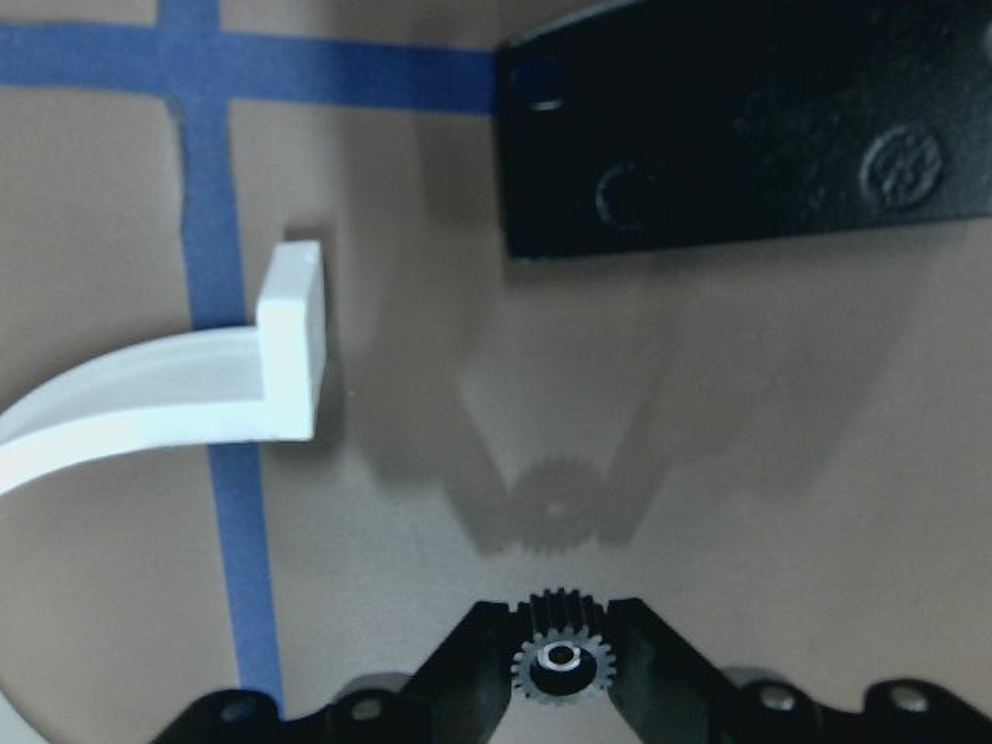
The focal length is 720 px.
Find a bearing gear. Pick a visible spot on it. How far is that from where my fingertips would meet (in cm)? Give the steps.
Where the fingertips would meet: at (555, 632), depth ≈ 16.0 cm
Bearing gear: at (563, 665), depth ≈ 14.7 cm
Ahead = object depth − fingertip depth = 14.7 − 16.0 = -1.3 cm
Right of the fingertips ≈ 0.0 cm
Down from the fingertips ≈ 0.2 cm
Total distance = √(ahead² + right² + down²) = √((-1.3)² + 0.0² + 0.2²) = 1.3 cm
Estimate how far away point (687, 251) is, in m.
0.134
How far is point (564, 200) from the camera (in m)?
0.117
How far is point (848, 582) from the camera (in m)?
0.178
